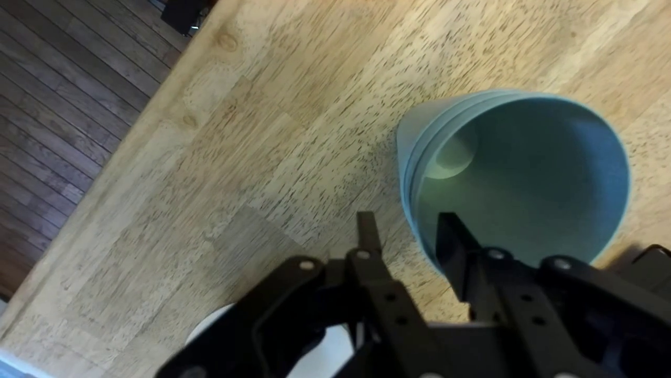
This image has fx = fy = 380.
distance camera the spot at pixel (62, 59)
Reply in plain English. Its depth is about 114.8 centimeters.
Distance of the spot at pixel (134, 271) relative to the spot at pixel (114, 95)? Reply in plain English. My estimate is 105.0 centimeters.
Compared with the spot at pixel (160, 289), is the spot at pixel (114, 95) closer to the camera? Yes or no? No.
Estimate the distance from the camera to the spot at pixel (134, 271). Reply in plain English. Maybe 34.5 centimeters.
i need the depth for the spot at pixel (61, 298)
Reply in plain English. 35.3 centimeters, roughly.
Estimate the camera's range to the spot at pixel (286, 81). Reply in plain English. It's roughly 29.4 centimeters from the lens.
